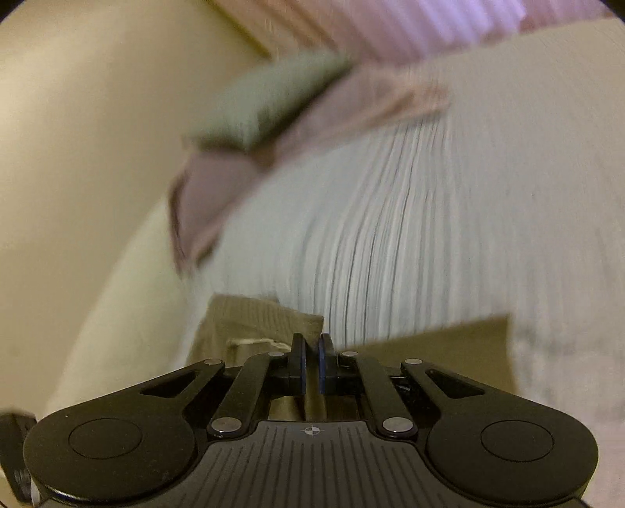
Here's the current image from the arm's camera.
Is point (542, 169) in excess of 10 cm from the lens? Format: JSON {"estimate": true}
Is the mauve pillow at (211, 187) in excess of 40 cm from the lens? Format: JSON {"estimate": true}
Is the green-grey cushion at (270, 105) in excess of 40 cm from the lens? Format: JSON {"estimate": true}
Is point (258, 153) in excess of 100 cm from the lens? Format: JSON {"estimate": false}
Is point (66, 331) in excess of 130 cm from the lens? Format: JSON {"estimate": false}
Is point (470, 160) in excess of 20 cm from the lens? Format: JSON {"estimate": true}
